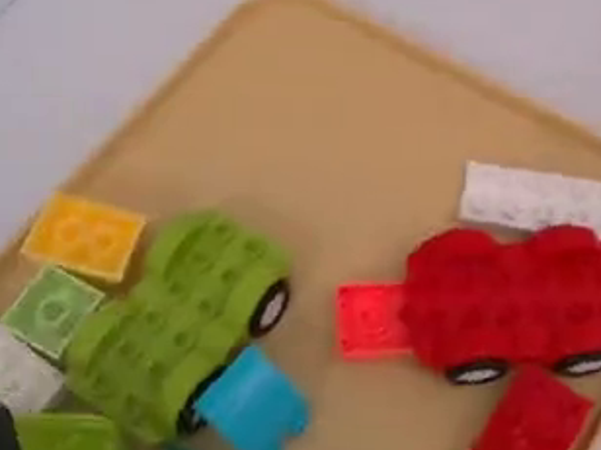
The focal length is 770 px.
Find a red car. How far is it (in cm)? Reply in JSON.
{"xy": [518, 304], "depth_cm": 31.5}
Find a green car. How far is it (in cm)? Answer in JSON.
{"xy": [182, 320], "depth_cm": 31.5}
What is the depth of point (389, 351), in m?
0.321
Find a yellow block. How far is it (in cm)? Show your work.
Location: (84, 234)
Edges: (72, 270), (94, 201)
Apparent span = sqrt((94 - 72)^2 + (270 - 201)^2) = 72 px
Physical span ≈ 3.2 cm
Distance = focal length * physical span / apparent span = 770 * 3.2 / 72 = 34.2 cm
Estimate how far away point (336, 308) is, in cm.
33.0
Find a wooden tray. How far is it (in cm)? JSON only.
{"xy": [317, 14], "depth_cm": 42.8}
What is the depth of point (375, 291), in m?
0.335
